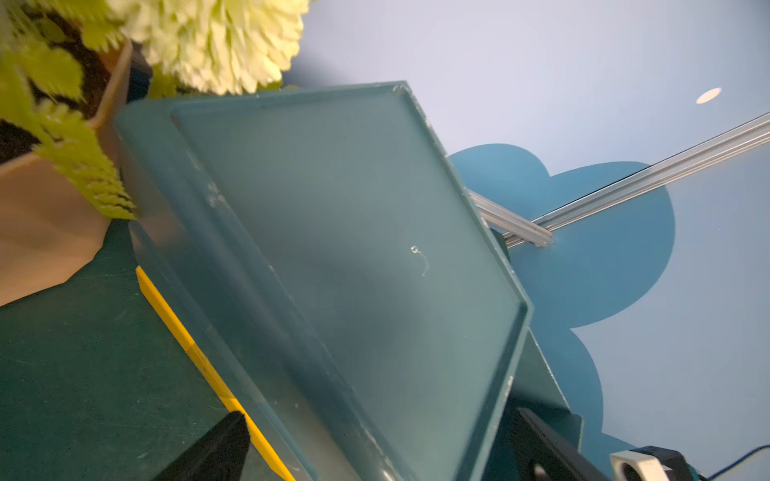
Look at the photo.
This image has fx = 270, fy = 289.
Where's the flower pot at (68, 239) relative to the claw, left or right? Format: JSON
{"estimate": "left"}
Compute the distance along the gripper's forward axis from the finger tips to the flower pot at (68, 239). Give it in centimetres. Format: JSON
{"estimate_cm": 8.8}
